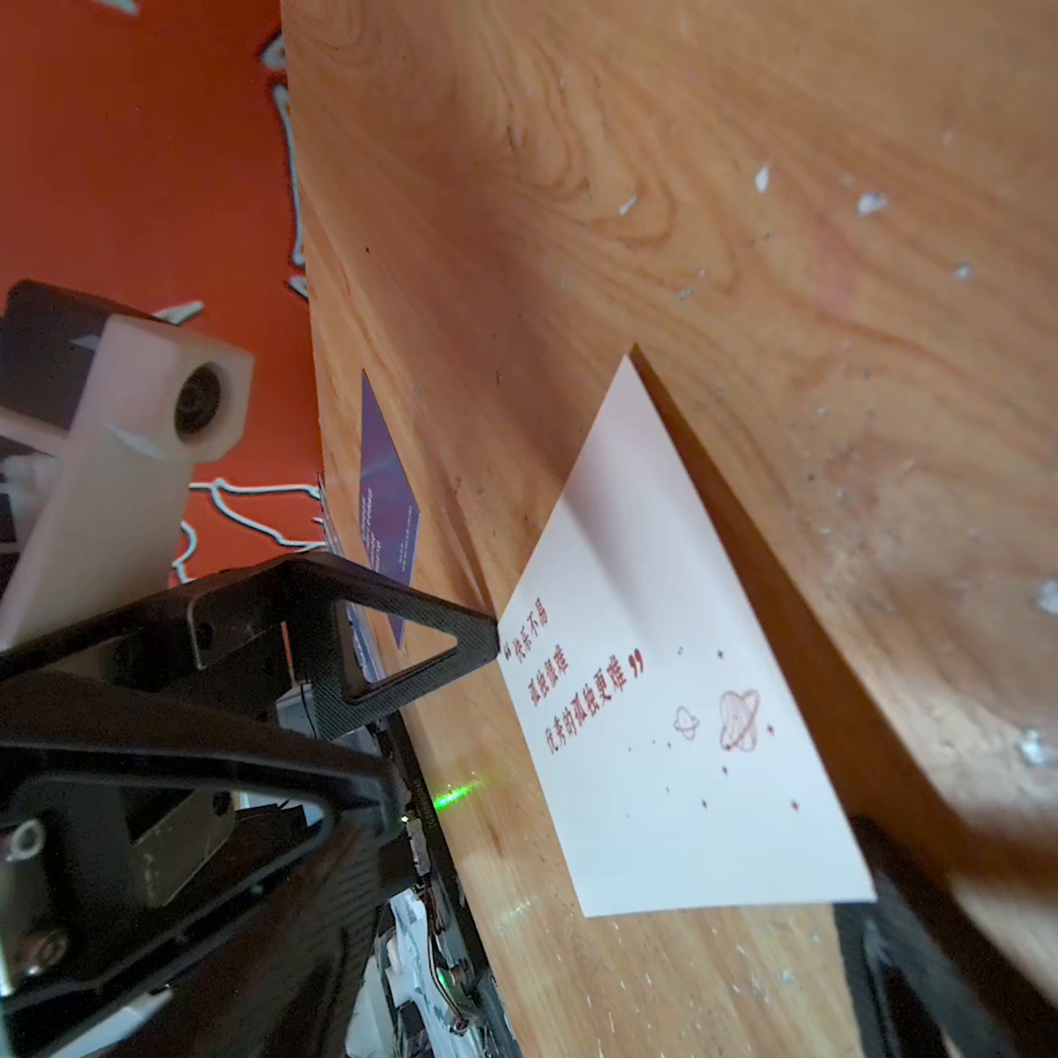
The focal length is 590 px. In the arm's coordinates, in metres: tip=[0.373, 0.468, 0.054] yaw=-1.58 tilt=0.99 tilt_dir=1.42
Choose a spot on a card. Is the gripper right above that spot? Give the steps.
Card: at (681, 773)
Going straight down, the gripper lands at: (759, 771)
Offset right in the image ≈ -0.022 m
Offset up in the image ≈ -0.017 m
Image right, in the arm's axes = (cos(yaw), sin(yaw)) = (cos(-1.58), sin(-1.58)) = (-0.009, -1.000)
Image up, in the arm's axes = (-sin(yaw), cos(yaw)) = (1.000, -0.009)
Move = offset right × image right + offset up × image up = -0.022 × (-0.009, -1.000) + (-0.017) × (1.000, -0.009) = (-0.017, 0.022) m
Target = tip + move = (0.373, 0.468) + (-0.017, 0.022) = (0.356, 0.490) m
Distance to move = √((-0.017)² + 0.022²) = 0.028 m
Lined up (within 0.02 m)? 0.028 ≥ 0.02, so no
